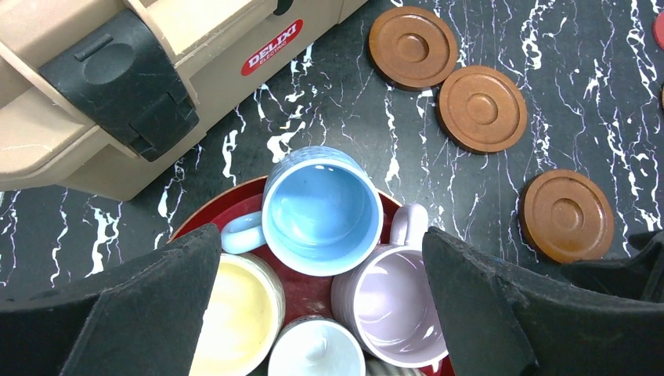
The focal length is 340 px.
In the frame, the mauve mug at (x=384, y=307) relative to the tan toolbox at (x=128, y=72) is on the right.
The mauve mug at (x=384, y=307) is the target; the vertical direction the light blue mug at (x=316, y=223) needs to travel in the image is down.
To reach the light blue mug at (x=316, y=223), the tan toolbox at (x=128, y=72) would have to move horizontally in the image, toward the right.
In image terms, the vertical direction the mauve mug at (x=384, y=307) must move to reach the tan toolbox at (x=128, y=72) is up.
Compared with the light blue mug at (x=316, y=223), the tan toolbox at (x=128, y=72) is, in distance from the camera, closer.
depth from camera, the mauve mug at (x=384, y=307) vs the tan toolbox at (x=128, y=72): farther
